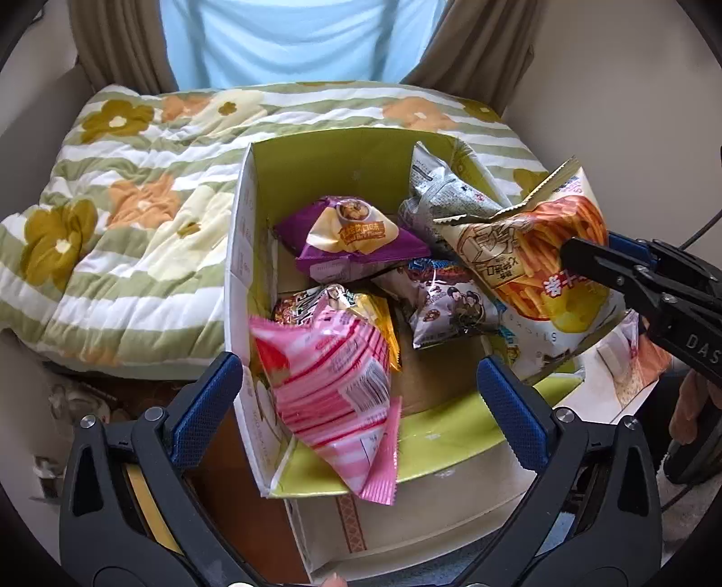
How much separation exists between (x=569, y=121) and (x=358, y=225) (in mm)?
1168

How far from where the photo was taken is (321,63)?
981mm

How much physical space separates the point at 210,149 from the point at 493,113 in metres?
1.235

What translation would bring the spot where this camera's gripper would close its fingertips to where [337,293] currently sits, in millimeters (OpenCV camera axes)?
(-19, -22, 104)

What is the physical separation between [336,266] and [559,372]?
232 millimetres

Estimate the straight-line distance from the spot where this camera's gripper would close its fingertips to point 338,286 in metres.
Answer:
0.116

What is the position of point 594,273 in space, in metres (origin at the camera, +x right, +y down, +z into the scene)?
(0.125, -0.002, 0.108)

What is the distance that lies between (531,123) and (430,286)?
127.6 cm

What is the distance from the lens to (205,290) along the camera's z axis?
0.465 meters

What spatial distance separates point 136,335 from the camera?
1.300 ft

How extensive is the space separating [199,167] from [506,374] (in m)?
0.832

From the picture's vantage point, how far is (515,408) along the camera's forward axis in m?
0.076

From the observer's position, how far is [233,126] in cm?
74.2

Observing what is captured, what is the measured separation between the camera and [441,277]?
0.824 feet

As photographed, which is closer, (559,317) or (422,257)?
(559,317)

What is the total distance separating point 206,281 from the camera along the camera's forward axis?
18.76 inches

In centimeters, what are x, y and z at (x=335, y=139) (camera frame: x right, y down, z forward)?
(-2.6, -15.1, 27.5)

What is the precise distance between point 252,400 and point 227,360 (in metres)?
0.068

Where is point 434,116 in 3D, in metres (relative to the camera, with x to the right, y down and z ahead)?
(0.288, -0.625, 0.912)

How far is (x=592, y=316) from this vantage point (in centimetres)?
11.7

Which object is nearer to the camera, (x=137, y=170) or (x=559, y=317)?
(x=559, y=317)

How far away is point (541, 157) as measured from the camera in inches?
38.23

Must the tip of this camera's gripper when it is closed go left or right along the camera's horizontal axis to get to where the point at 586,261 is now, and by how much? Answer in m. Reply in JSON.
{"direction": "right", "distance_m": 0.125}

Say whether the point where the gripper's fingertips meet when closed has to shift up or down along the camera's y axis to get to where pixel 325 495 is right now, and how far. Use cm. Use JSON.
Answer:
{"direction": "down", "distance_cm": 8.4}

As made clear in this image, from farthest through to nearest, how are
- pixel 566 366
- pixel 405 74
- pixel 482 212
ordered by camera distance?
pixel 405 74 > pixel 482 212 > pixel 566 366

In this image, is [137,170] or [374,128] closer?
[374,128]

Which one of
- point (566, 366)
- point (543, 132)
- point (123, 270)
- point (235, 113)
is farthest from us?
point (543, 132)
